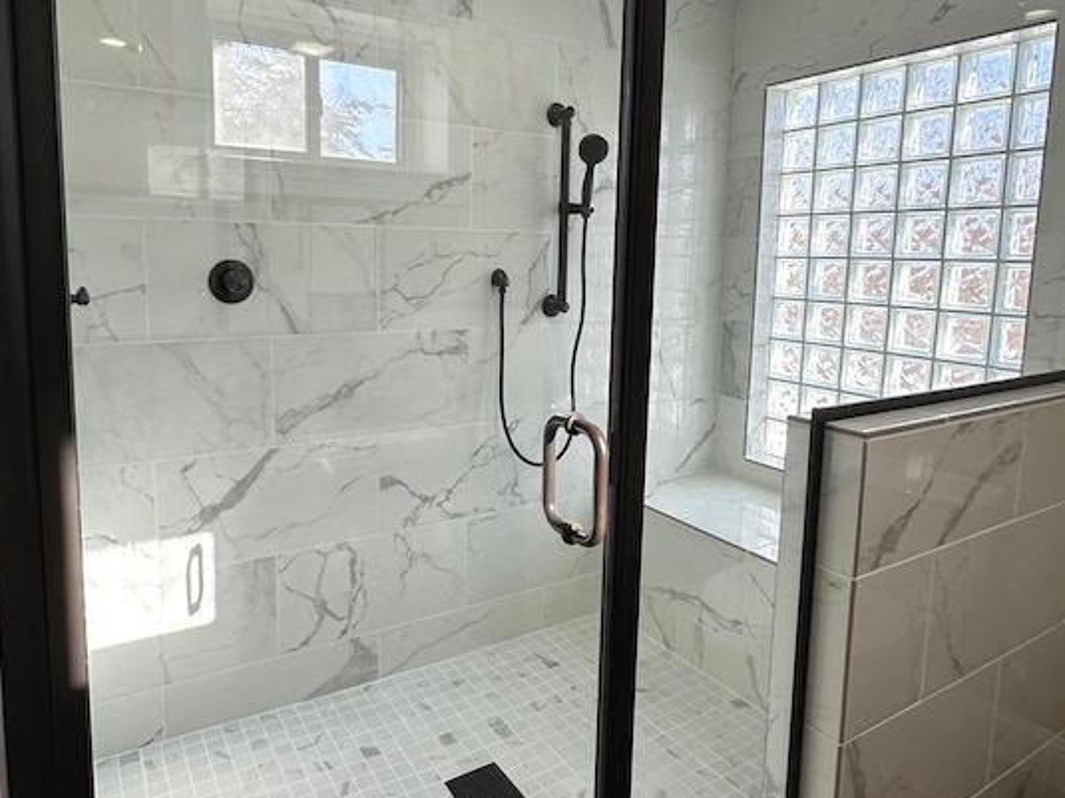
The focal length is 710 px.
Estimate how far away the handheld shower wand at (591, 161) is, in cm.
213.0
